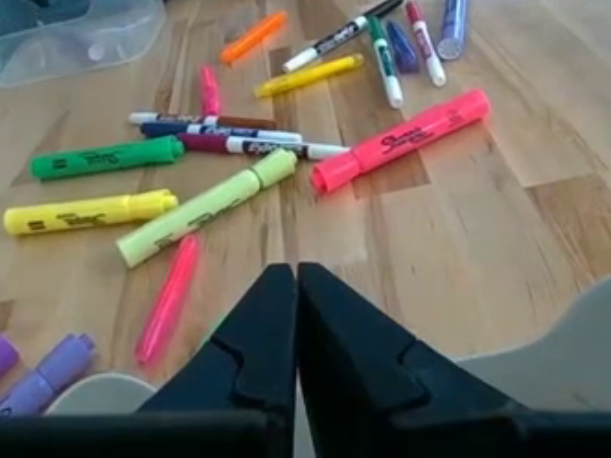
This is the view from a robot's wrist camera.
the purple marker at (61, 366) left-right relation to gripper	left
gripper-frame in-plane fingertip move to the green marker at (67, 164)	left by 0.143 meters and down by 0.086 meters
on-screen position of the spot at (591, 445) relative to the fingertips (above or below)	below
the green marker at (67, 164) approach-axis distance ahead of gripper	0.325 meters
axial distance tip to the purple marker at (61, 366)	0.141 meters
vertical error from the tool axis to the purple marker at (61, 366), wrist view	down by 0.126 meters
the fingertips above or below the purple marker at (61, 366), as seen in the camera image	above
